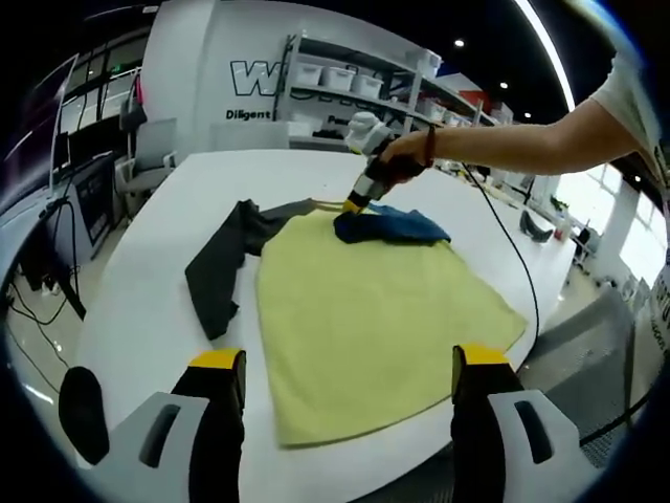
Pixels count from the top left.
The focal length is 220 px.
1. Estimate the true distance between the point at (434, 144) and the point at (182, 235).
About 0.440 m apart.
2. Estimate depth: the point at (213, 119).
The camera is 1.892 m from the point at (213, 119).
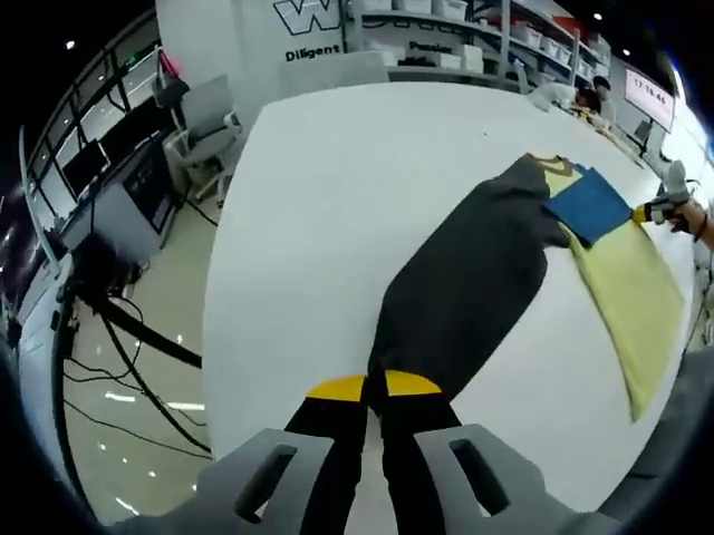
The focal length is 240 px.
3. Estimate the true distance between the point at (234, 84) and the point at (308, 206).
About 2.338 m apart.
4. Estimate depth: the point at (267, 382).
The camera is 0.157 m from the point at (267, 382).
